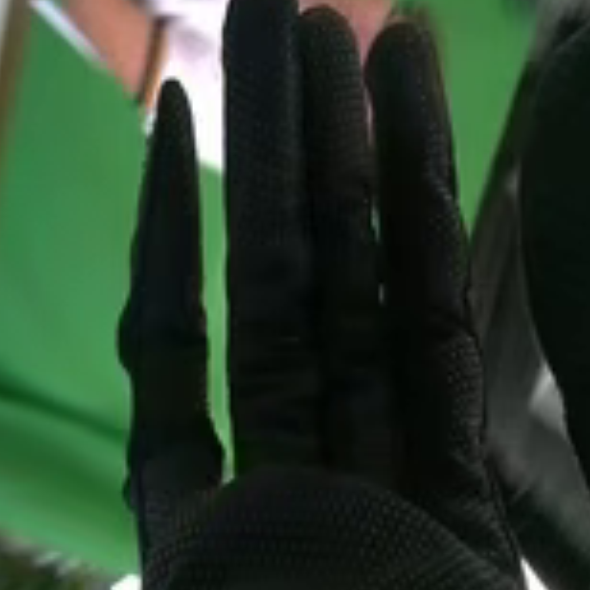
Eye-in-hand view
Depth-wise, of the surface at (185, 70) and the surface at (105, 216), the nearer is the surface at (185, 70).
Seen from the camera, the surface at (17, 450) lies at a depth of 4.1 feet.
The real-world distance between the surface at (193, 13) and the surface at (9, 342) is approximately 2.8 feet.
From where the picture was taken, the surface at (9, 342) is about 4.1 feet away.
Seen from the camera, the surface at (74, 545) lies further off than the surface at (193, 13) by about 1.7 feet.
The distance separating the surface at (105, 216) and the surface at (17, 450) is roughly 1.5 feet.
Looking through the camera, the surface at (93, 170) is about 4.0 feet away.
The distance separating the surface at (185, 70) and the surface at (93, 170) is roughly 1.8 feet.
